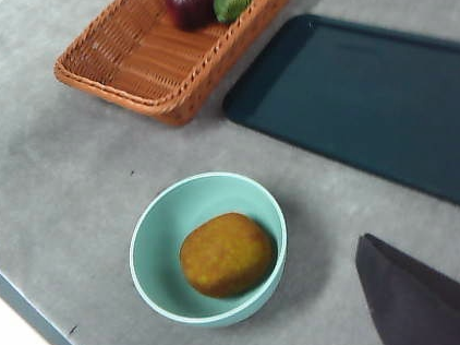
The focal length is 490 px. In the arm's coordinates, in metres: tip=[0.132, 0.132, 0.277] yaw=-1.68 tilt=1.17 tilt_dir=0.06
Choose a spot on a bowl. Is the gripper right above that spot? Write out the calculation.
Bowl: at (155, 275)
Going straight down, the gripper lands: below the picture
Offset right in the picture ≈ -0.105 m
Offset up in the picture ≈ 0.122 m
Picture right, in the arm's axes = (cos(yaw), sin(yaw)) = (cos(-1.68), sin(-1.68)) = (-0.109, -0.994)
Picture up, in the arm's axes = (-sin(yaw), cos(yaw)) = (0.994, -0.109)
Move = offset right × picture right + offset up × picture up = -0.105 × (-0.109, -0.994) + 0.122 × (0.994, -0.109) = (0.133, 0.091) m
Goal = tip + move = (0.132, 0.132) + (0.133, 0.091) = (0.265, 0.223) m
Distance to move = √(0.133² + 0.091²) = 0.161 m
Lined up (within 0.02 m)? 0.161 ≥ 0.02, so no
